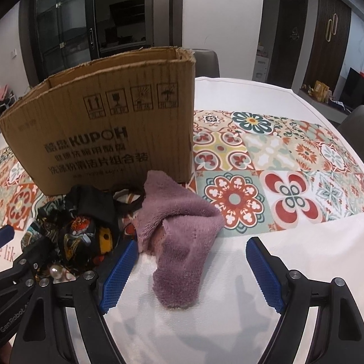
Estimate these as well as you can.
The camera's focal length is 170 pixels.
Depth to the box @ (105, 126), please. [centimetres] Just the number. 14.5
Roughly how far is the purple fluffy cloth @ (180, 238) from the spot at (96, 128) in the actual scene in centimetres? Just the number. 12.8
ok so the tiled floral runner @ (273, 174) and the scarf @ (77, 232), which one is further away from the camera in this shot tiled floral runner
Is the purple fluffy cloth @ (180, 238) in excess of 7 centimetres from the lens? Yes
How far from the camera would you say the spot at (96, 128) is in centimetres? Just the number. 14.5
